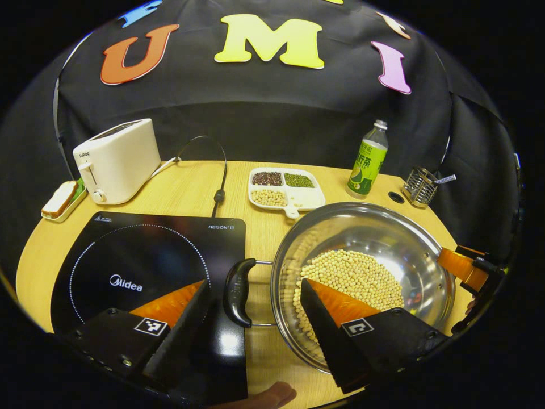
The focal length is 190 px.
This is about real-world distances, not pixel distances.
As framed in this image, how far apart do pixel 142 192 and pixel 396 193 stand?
62.6 cm

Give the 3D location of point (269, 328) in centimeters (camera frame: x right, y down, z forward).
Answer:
(0.0, 15.2, 15.3)

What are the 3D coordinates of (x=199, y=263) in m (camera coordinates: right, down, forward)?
(-0.076, 0.071, 0.171)

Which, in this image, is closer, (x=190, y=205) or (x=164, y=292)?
(x=164, y=292)

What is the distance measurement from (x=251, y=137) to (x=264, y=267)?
0.439m

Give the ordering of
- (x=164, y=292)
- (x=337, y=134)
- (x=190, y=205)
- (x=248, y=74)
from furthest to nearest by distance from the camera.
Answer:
(x=337, y=134) > (x=248, y=74) > (x=190, y=205) > (x=164, y=292)

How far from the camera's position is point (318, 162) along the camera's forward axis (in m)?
0.587

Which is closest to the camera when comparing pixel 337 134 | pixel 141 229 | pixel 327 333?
pixel 327 333

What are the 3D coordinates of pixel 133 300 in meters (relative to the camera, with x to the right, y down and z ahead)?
(-0.135, 0.108, 0.113)

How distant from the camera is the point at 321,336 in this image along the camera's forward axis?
0.085 meters

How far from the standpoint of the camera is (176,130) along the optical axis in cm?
45.2

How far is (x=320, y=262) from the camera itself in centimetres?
21.8

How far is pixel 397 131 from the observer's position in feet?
1.634

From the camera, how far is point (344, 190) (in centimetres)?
39.3

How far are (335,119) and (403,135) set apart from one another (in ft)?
0.982

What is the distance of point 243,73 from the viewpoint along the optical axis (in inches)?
14.81

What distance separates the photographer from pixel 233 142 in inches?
20.09

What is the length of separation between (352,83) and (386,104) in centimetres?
15.5

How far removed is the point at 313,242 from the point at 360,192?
217 mm

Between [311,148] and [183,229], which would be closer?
[183,229]

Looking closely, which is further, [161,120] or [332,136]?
[332,136]

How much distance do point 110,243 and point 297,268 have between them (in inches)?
9.55

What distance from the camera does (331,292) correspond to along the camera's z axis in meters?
0.119
